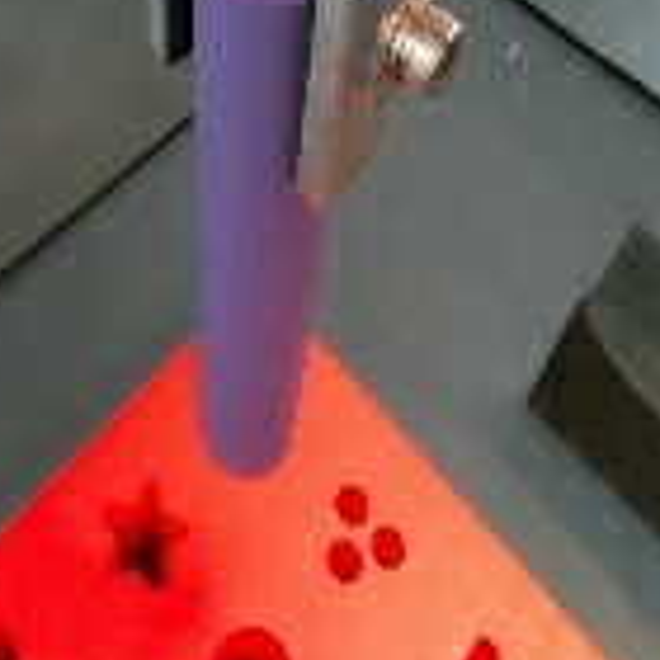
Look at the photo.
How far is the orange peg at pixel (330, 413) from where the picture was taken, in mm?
Not in frame

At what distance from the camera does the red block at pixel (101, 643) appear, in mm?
293 mm

